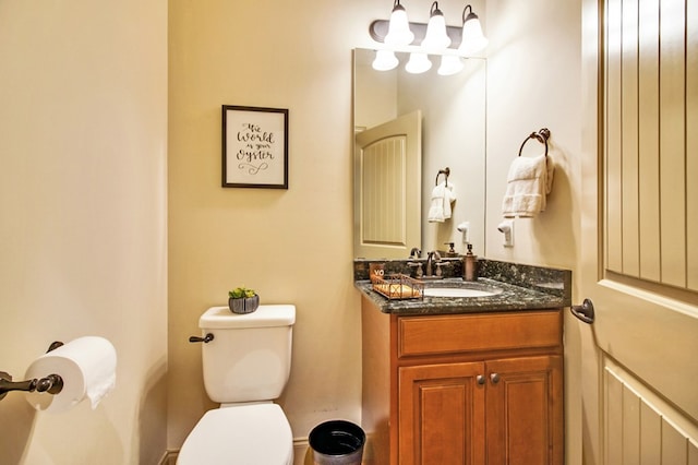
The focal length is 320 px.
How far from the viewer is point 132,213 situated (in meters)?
1.19

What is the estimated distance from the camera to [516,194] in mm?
1321

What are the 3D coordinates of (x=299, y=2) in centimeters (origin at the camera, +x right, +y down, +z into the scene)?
(-25, -116, 164)

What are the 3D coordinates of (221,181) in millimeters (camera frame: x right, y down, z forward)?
(-619, -247, 1579)

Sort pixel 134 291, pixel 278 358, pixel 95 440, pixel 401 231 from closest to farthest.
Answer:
pixel 95 440
pixel 134 291
pixel 278 358
pixel 401 231

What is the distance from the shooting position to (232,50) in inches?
62.4

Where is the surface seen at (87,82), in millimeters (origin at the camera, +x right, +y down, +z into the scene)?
(-735, -422, 913)

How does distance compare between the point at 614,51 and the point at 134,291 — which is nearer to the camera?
the point at 614,51

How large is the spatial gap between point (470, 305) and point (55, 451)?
1248 millimetres

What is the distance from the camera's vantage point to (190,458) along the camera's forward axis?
1006mm

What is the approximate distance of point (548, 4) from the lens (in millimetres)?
1328

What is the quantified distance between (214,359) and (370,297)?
2.38ft

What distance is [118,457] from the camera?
43.1 inches

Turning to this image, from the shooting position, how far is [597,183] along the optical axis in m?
0.85

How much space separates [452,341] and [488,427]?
0.35 meters

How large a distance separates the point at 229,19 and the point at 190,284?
130cm

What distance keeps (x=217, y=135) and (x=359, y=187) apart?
0.74m

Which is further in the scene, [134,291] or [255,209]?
[255,209]

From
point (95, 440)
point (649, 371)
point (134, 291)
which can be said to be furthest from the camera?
point (134, 291)

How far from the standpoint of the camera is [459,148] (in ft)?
5.82

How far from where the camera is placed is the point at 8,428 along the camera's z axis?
0.65 m

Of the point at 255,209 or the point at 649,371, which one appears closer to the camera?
the point at 649,371

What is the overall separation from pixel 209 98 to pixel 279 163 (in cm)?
45
